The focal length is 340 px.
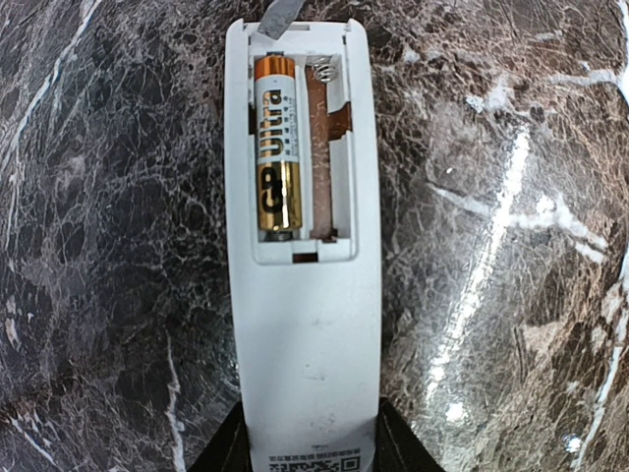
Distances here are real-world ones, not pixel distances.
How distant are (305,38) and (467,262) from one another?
0.08 meters

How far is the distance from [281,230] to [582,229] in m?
0.10

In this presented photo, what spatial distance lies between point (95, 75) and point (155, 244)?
2.85 inches

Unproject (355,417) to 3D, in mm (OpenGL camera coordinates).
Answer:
(13, -46, -78)

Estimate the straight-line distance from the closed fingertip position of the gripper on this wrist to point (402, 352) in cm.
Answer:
3.3

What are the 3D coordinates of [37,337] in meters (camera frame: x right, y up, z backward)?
(-0.121, -0.045, -0.114)

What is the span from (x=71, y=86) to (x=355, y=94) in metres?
0.11

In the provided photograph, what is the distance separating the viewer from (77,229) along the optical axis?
10.7cm

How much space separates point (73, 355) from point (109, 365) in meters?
0.02

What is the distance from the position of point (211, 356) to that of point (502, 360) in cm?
9.6

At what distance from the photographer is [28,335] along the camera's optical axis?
115 millimetres

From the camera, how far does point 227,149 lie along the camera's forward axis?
74mm

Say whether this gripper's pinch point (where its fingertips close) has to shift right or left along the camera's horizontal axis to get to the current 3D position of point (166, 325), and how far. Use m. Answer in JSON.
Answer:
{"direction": "left", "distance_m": 0.049}

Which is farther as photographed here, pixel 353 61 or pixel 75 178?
pixel 75 178

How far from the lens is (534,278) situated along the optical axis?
0.293ft

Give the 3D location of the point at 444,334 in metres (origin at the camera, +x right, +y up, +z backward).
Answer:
(0.042, -0.030, -0.094)

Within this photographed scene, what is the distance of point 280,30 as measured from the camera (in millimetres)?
72

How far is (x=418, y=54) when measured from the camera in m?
0.09

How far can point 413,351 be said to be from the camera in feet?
0.31

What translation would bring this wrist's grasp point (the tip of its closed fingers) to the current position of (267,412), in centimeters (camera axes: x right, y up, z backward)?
(-1.2, 1.0, 1.6)

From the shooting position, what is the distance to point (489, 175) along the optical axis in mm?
89

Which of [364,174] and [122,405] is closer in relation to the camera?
[364,174]

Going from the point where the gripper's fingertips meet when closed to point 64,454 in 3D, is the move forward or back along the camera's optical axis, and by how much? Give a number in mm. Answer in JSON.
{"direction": "forward", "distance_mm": 26}

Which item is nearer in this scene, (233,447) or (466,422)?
(233,447)

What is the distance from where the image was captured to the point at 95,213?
10.5 cm
